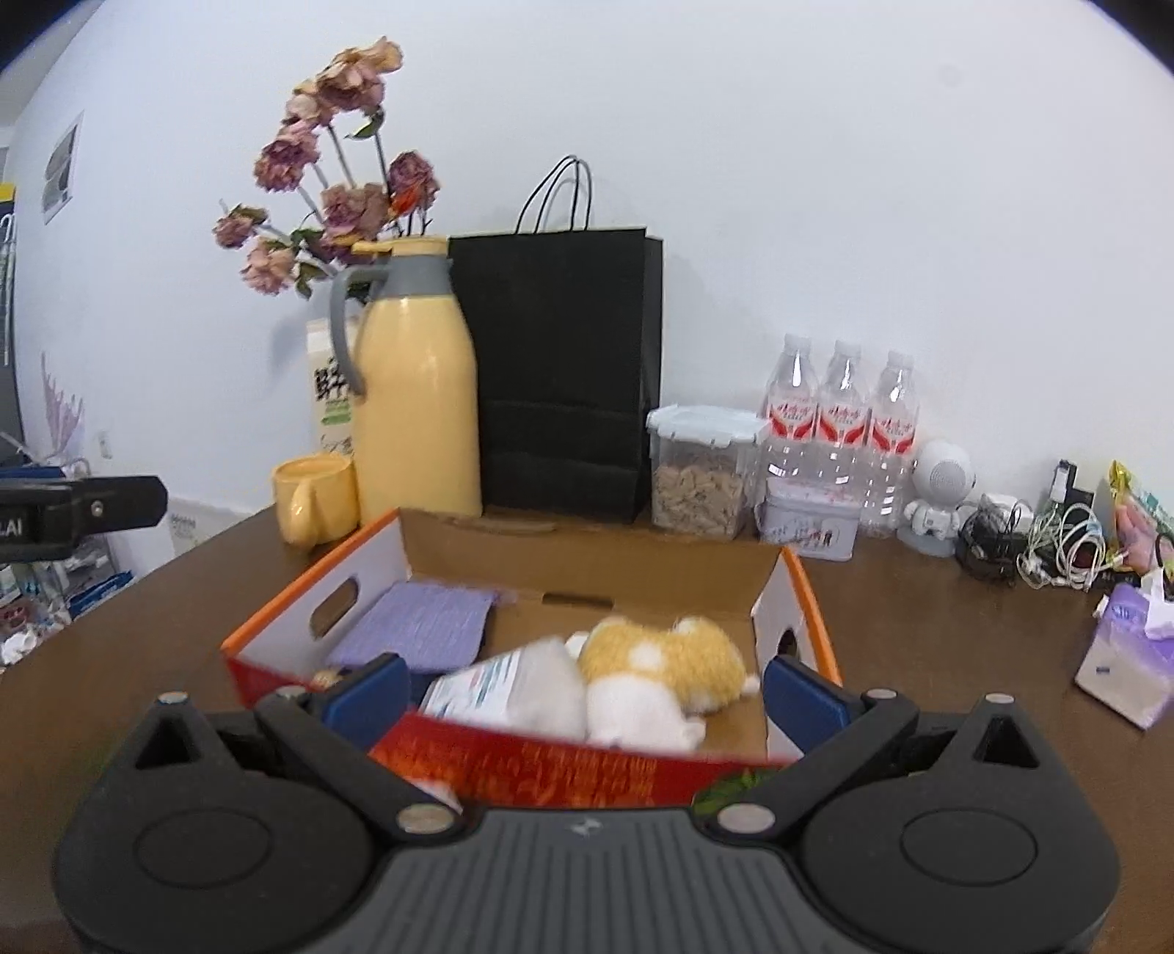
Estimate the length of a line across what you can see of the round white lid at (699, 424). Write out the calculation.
Physical span ≈ 12.4 cm
Edges: (647, 418), (763, 432)
Span in pixels = √((763 - 647)² + (432 - 418)²) = 117 px
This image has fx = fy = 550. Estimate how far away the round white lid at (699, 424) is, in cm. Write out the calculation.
Depth = focal length · physical span / span in pixels = 550 · 12.4 / 117 = 58.3 cm
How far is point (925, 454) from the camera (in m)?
0.558
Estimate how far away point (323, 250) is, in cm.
51.6
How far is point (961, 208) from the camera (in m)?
0.466
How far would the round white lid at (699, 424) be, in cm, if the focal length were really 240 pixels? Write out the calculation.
Depth = focal length · physical span / span in pixels = 240 · 12.4 / 117 = 25.4 cm
